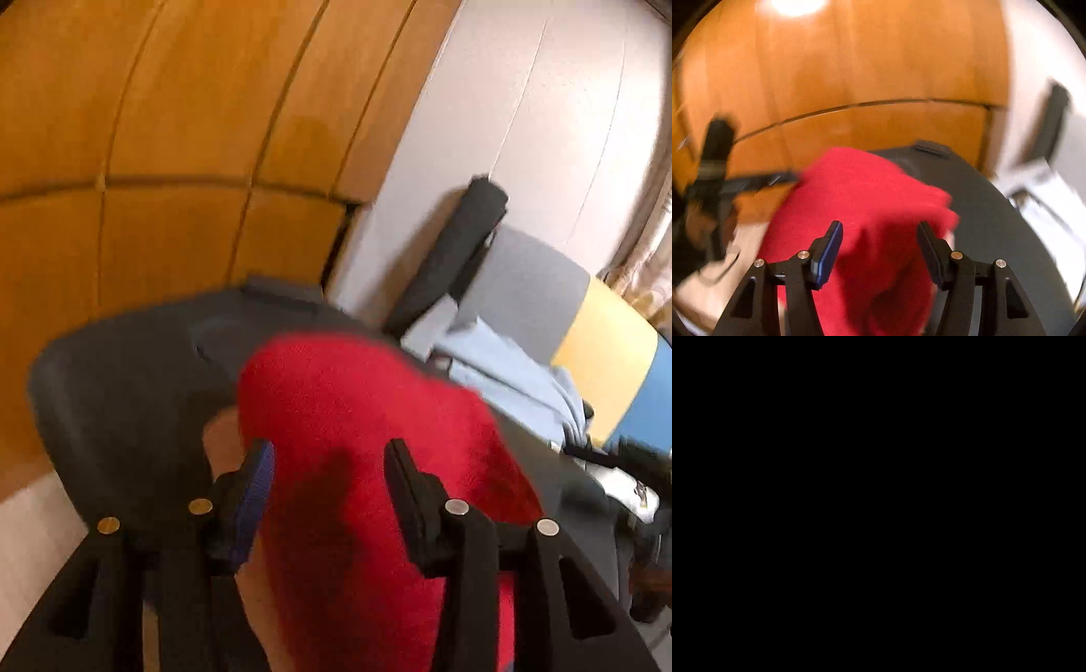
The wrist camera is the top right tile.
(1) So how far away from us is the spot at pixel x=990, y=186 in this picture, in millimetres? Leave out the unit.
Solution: 346
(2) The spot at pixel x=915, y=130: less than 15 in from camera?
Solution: No.
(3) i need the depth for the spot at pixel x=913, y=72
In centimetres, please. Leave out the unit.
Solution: 55.1
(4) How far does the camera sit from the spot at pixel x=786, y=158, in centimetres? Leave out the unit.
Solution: 67.3
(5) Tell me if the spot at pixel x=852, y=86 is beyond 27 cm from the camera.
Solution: Yes.
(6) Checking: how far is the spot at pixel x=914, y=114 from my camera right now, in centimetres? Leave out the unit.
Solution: 65.9
